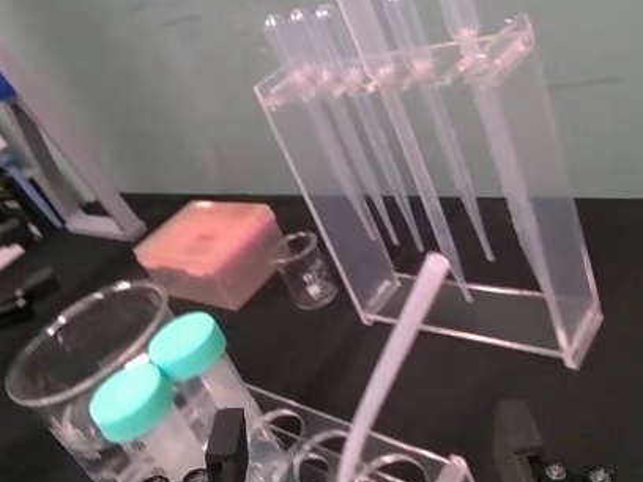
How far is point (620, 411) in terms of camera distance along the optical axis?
1.028ft

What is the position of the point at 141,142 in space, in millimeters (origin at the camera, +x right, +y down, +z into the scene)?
(-408, -224, 1402)

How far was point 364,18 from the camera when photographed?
11.44 inches

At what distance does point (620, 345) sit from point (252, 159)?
0.914 meters

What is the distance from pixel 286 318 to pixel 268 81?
20.5cm

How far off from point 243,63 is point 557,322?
0.807 m

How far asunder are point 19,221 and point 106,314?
0.186 metres

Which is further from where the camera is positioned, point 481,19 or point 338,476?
point 481,19

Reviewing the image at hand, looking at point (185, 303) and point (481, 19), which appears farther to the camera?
point (481, 19)

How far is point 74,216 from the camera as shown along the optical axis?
86.8cm

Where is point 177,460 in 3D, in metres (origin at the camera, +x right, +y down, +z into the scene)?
(-0.065, 0.099, 0.287)

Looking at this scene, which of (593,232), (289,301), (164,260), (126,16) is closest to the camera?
(593,232)

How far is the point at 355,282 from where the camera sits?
1.431 feet

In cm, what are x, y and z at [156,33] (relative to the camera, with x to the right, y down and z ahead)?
(-29.6, -37.3, 110.1)

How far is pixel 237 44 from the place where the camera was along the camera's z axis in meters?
0.994

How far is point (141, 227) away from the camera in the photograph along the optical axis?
764 mm

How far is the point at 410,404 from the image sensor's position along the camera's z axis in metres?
0.374

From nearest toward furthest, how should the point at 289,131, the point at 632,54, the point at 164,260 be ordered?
1. the point at 289,131
2. the point at 164,260
3. the point at 632,54

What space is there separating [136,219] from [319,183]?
431 mm

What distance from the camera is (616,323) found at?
1.177ft

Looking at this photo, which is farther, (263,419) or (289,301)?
(289,301)

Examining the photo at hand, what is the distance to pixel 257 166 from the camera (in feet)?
3.896

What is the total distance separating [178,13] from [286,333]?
742 millimetres
